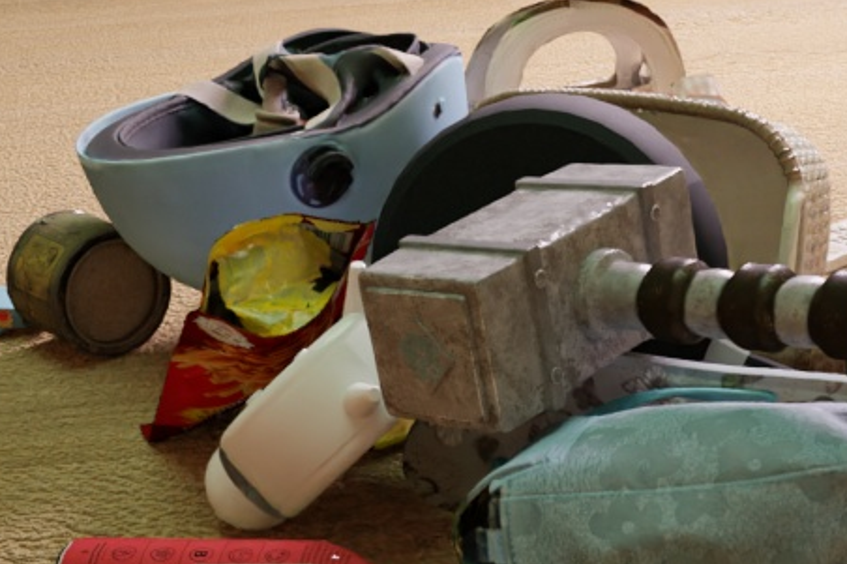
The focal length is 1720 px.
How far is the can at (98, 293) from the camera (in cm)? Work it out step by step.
Endpoints: (14, 244), (163, 320)
Real size ~ 11.5 cm
Apparent size = sqrt((163 - 14)**2 + (320 - 244)**2) = 167 px
Depth = focal length * real size / apparent size = 1720 * 11.5 / 167 = 118.4 cm
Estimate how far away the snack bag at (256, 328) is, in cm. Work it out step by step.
Endpoints: (143, 436), (371, 227)
Real size ~ 17.8 cm
Apparent size = sqrt((371 - 143)**2 + (436 - 227)**2) = 309 px
Depth = focal length * real size / apparent size = 1720 * 17.8 / 309 = 99.1 cm
